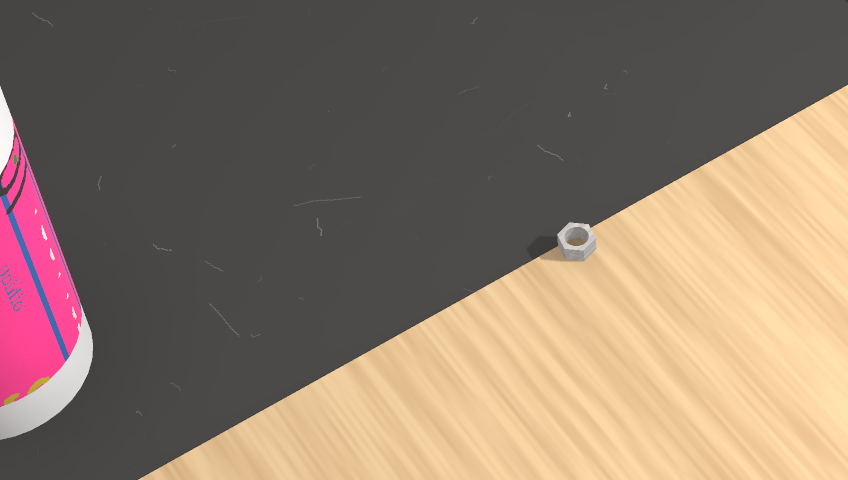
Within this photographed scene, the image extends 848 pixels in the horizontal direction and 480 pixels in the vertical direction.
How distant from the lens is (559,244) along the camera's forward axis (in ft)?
1.970

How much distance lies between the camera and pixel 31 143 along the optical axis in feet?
2.128

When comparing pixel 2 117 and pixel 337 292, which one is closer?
pixel 2 117

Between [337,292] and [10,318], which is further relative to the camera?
[337,292]

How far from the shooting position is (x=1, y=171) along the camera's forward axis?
1.700 ft

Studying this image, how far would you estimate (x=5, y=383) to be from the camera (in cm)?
56.3

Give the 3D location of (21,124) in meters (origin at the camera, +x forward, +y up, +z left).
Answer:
(0.654, 0.036, 0.125)

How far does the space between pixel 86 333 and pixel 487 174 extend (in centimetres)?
12.7

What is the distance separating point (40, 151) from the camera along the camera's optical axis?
25.44 inches

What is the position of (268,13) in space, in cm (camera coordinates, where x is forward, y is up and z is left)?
(67.4, 7.2, 5.0)

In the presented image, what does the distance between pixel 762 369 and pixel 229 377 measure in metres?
0.147

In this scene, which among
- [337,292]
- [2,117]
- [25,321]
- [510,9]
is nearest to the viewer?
[2,117]

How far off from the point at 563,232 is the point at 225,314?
99 mm

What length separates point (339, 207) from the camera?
62.1cm

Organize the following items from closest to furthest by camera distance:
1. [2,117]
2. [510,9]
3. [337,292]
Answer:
[2,117], [337,292], [510,9]

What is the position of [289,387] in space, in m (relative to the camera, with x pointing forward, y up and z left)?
(0.583, -0.041, 0.037)

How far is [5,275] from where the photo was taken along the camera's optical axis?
536 mm

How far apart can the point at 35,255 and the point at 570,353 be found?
0.148 meters

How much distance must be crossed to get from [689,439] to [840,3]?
0.553 ft

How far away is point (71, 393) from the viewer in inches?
23.07

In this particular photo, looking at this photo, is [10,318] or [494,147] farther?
[494,147]

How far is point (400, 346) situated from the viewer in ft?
1.924

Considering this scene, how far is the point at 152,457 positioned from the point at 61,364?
0.036 meters
